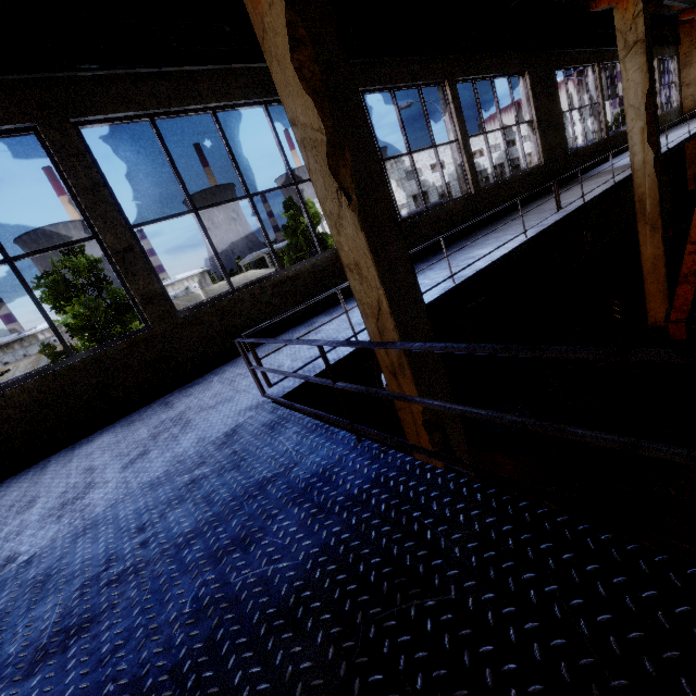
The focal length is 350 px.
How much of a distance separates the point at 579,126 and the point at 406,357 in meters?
84.3

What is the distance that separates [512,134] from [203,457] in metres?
63.4

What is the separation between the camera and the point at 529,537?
1.18 m

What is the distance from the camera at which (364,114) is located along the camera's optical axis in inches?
119

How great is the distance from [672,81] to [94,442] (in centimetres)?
3162

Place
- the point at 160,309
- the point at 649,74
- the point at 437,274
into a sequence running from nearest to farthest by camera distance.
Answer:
the point at 160,309
the point at 437,274
the point at 649,74

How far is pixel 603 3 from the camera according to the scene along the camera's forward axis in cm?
744

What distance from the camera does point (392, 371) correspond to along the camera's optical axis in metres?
3.71

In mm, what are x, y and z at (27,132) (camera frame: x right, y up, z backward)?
(-3735, 2518, -4059)

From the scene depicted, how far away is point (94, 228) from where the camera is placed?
445cm

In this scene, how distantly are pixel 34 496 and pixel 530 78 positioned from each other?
47.7 feet

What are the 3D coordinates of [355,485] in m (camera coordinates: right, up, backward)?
(0.04, -0.69, -1.74)

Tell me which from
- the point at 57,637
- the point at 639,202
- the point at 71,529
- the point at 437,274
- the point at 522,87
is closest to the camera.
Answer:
the point at 57,637

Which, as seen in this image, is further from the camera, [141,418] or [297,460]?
[141,418]

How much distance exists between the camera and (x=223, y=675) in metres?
1.13

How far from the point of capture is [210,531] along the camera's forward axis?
1822mm

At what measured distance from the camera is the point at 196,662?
120 centimetres

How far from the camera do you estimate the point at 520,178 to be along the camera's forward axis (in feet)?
33.8

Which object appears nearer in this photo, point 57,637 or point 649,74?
point 57,637

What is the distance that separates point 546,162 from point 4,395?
558 inches

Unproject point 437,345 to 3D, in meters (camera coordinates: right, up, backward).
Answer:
(0.32, 0.01, -1.23)

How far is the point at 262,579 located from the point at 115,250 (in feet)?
15.3

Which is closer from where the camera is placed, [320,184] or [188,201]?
[320,184]
